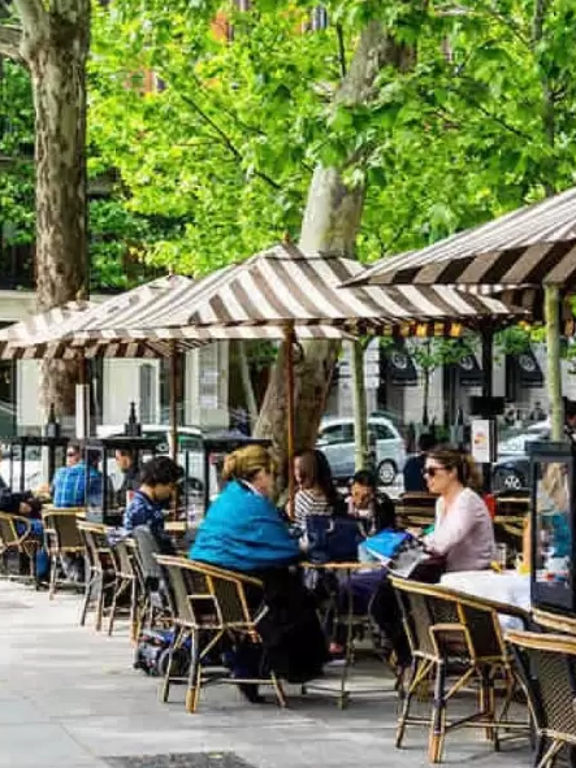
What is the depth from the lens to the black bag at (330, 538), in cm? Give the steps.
Edge pixels: (305, 536), (363, 536)
True size across the line of sight ≈ 35.0 cm
Size in pixels = 363 - 305 = 58 px
Focal length ≈ 1810 px
Depth = focal length × true size / size in pixels = 1810 × 35.0 / 58 = 1092.2 cm
